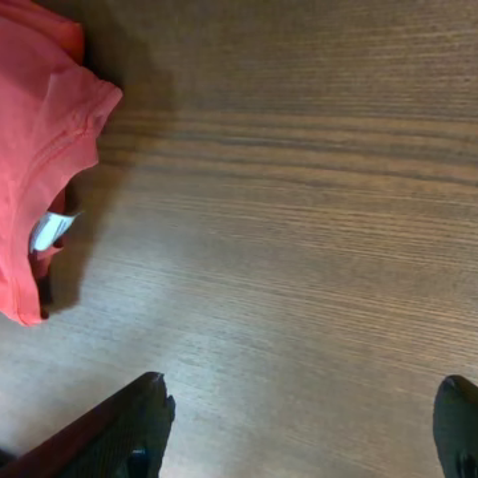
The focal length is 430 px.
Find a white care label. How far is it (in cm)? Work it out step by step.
Location: (53, 225)
Opposite edges: (30, 251), (62, 215)
Apparent size = √((62 − 30)² + (251 − 215)²) = 48 px
Physical size ≈ 3.5 cm
Distance = focal length × physical size ÷ apparent size = 430 × 3.5 ÷ 48 = 31.4 cm
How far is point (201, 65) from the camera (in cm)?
24.9
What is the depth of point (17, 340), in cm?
39.5
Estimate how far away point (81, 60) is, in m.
0.28
